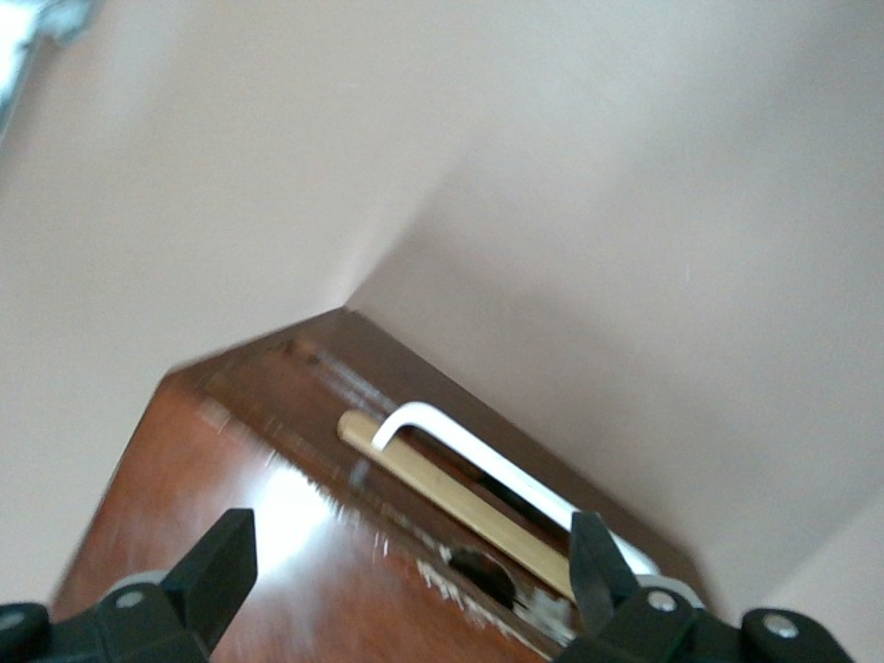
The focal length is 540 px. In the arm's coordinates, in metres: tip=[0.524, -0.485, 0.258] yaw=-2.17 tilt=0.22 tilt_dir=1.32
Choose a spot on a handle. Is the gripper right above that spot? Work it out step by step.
Handle: at (484, 449)
Where the gripper would land: (504, 362)
Offset right in the image: about 0.005 m (as if seen from straight overhead; perspective puts the point's pixel left of the landing spot)
Offset up in the image: about -0.013 m
Image right, in the arm's axes = (cos(yaw), sin(yaw)) = (cos(-2.17), sin(-2.17)) = (-0.564, -0.826)
Image up, in the arm's axes = (-sin(yaw), cos(yaw)) = (0.826, -0.564)
Move = offset right * image right + offset up * image up = 0.005 * (-0.564, -0.826) + (-0.013) * (0.826, -0.564) = (-0.014, 0.003) m
Target = tip + move = (0.524, -0.485) + (-0.014, 0.003) = (0.510, -0.482) m
Length of the move = sqrt((-0.014)^2 + 0.003^2) = 0.014 m
Lined up (within 0.02 m)? 0.014 < 0.02, so yes
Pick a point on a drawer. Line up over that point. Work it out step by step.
Drawer: at (346, 580)
Where the gripper would land: (504, 362)
Offset right in the image: about -0.048 m
Offset up in the image: about -0.056 m
Image right, in the arm's axes = (cos(yaw), sin(yaw)) = (cos(-2.17), sin(-2.17)) = (-0.564, -0.826)
Image up, in the arm's axes = (-sin(yaw), cos(yaw)) = (0.826, -0.564)
Move = offset right * image right + offset up * image up = -0.048 * (-0.564, -0.826) + (-0.056) * (0.826, -0.564) = (-0.019, 0.071) m
Target = tip + move = (0.524, -0.485) + (-0.019, 0.071) = (0.505, -0.414) m
Length of the move = sqrt((-0.019)^2 + 0.071^2) = 0.073 m
Lined up to begin with (within 0.02 m)? 0.073 >= 0.02, so no
